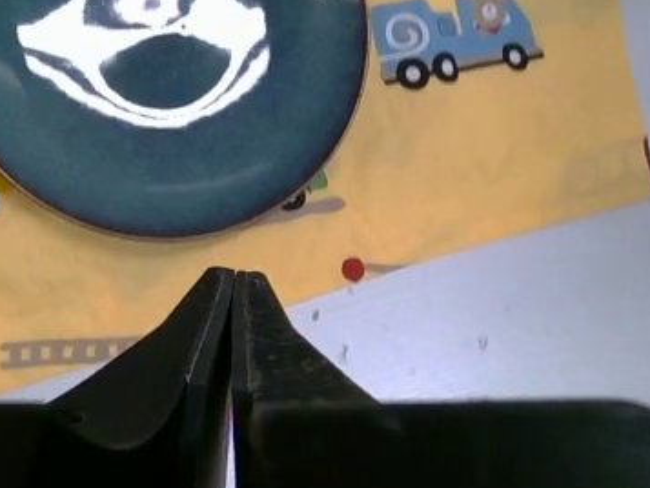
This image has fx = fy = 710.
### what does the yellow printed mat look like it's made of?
It looks like fabric or another thin, flexible sheet.

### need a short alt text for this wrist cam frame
A dark gripper above a light surface, with a glossy plate on a yellow mat printed with vehicles.

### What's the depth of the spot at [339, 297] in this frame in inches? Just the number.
15.8

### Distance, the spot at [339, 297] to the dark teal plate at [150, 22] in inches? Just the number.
7.0

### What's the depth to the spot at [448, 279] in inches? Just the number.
16.8

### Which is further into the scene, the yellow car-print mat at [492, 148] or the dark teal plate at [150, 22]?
yellow car-print mat

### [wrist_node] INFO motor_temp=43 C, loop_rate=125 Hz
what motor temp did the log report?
The log reported a motor temp of 43 C.

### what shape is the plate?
Round

